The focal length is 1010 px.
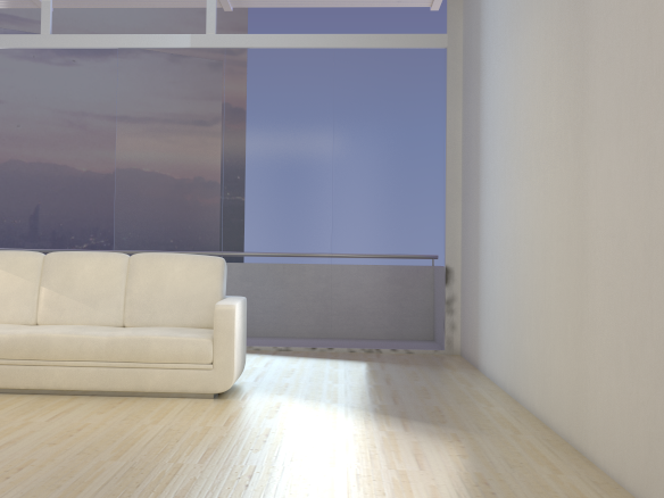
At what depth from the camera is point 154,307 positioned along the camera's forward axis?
6.48m

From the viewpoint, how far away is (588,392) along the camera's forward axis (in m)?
4.42

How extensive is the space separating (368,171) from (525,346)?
11.6 feet

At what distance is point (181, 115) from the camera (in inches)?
359

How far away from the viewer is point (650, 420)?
355cm

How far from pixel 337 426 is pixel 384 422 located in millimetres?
304

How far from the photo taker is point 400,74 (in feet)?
29.9

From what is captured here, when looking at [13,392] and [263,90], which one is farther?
[263,90]

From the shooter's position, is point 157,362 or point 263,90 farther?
point 263,90

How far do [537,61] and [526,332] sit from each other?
5.00 ft

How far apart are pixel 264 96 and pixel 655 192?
5988 mm

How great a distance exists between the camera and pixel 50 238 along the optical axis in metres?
14.3

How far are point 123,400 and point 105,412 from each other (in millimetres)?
430

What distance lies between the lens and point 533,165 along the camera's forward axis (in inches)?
224

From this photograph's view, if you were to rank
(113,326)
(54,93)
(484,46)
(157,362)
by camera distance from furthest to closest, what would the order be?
(54,93)
(484,46)
(113,326)
(157,362)

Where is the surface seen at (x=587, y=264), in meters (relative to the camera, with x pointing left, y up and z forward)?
(-1.10, -0.06, 4.45)

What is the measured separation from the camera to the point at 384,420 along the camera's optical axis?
5325 millimetres

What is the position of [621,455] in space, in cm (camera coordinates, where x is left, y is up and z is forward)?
(-109, -78, 391)

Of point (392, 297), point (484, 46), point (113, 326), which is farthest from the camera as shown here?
point (392, 297)

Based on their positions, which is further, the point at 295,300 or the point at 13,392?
the point at 295,300

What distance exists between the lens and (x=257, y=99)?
9116 mm

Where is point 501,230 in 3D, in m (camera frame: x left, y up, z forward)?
(-1.12, 0.13, 6.77)

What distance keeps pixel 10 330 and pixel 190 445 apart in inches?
81.8
